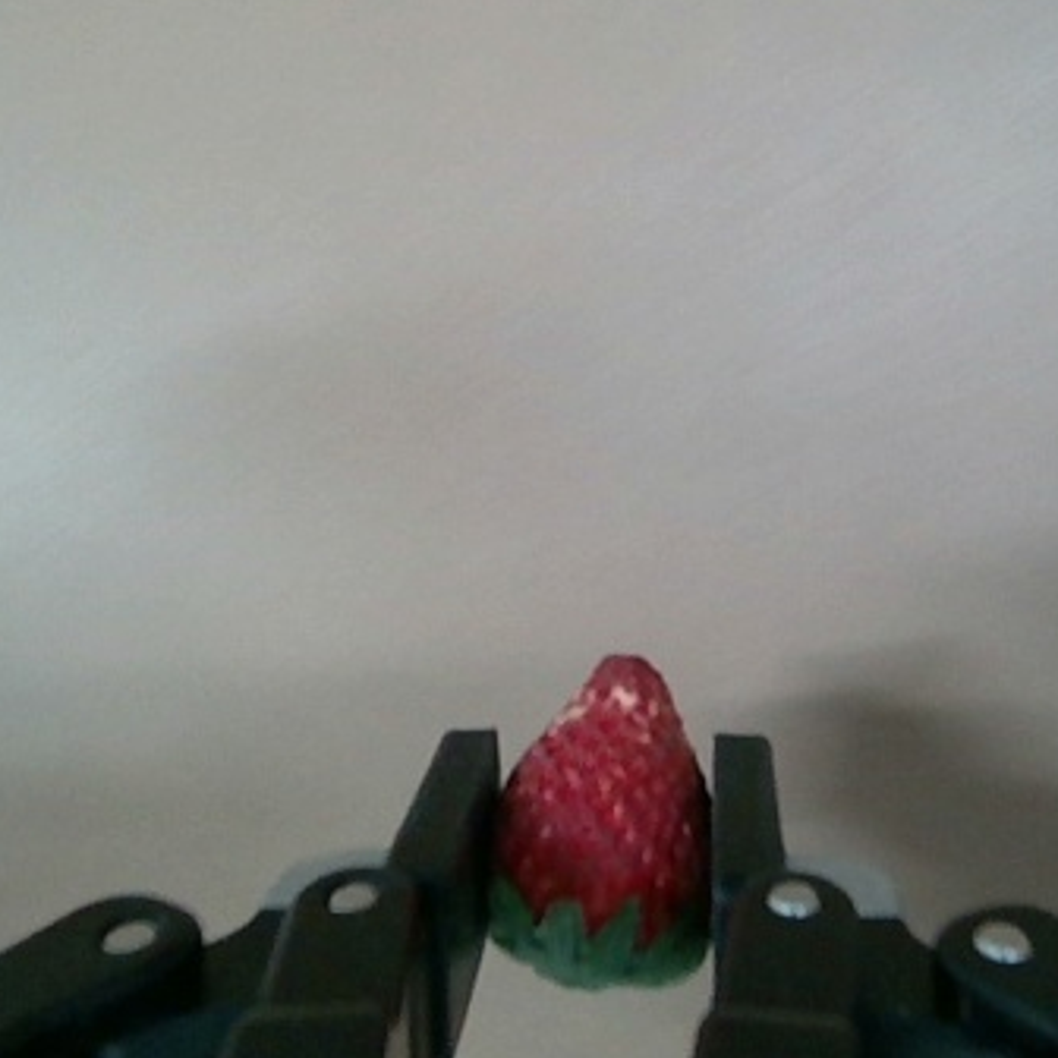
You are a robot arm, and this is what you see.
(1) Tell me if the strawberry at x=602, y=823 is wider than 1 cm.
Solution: yes
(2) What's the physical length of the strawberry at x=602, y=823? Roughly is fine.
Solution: 4 cm
